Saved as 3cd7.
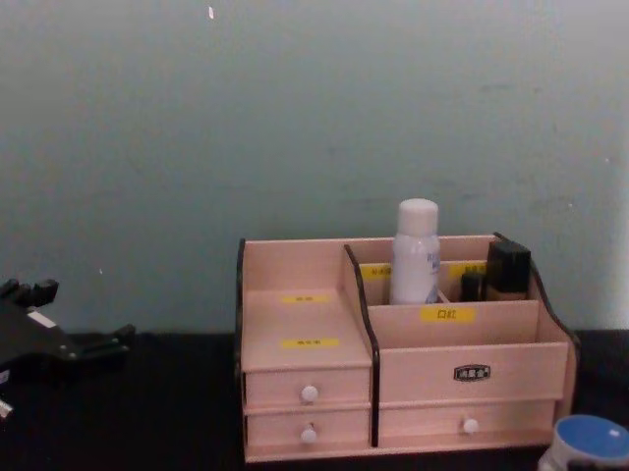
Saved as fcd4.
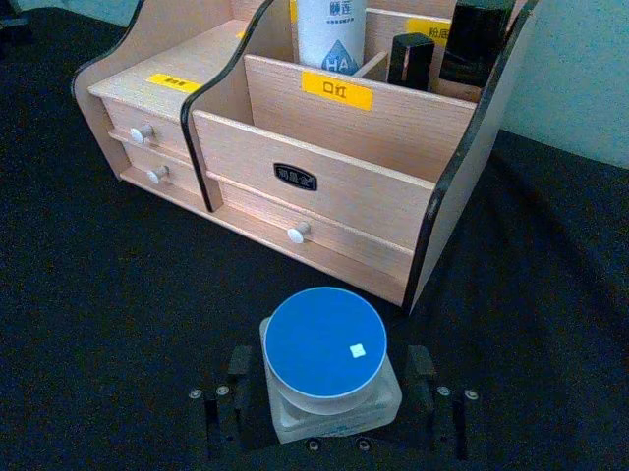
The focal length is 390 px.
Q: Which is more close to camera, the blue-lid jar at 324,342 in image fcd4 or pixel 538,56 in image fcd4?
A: blue-lid jar at 324,342 in image fcd4
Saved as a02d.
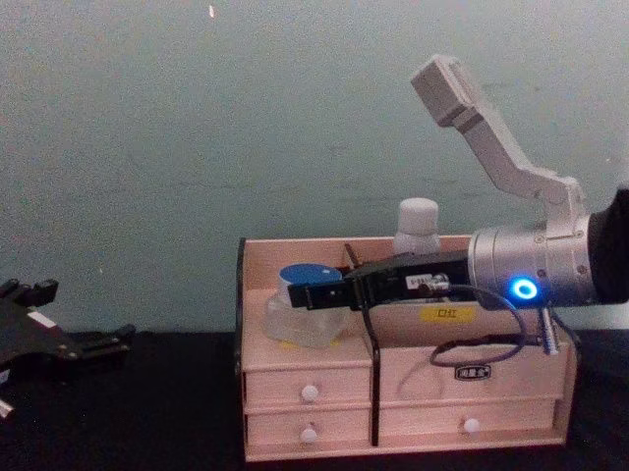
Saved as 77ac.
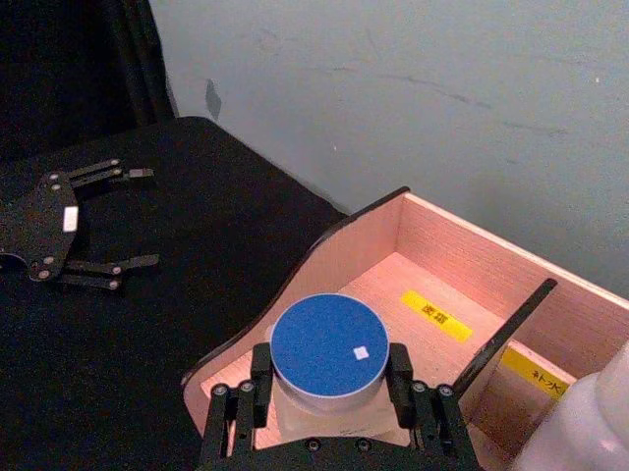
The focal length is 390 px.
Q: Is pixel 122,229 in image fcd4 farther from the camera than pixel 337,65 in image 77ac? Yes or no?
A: No.
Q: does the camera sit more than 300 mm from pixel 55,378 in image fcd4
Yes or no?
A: No.
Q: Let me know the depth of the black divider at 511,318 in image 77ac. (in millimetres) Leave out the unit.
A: 191
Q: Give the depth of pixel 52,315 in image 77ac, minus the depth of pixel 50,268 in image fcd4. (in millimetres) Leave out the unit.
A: 98
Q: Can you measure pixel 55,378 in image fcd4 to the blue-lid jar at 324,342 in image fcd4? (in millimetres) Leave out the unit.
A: 170
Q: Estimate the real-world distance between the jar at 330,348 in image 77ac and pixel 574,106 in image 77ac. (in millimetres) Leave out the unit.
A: 220
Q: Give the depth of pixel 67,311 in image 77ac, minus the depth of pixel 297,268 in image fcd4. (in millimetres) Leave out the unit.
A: 110
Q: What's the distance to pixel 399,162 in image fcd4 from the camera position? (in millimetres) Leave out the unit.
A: 251
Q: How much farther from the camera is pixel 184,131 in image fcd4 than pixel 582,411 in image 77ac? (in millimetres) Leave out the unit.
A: 124
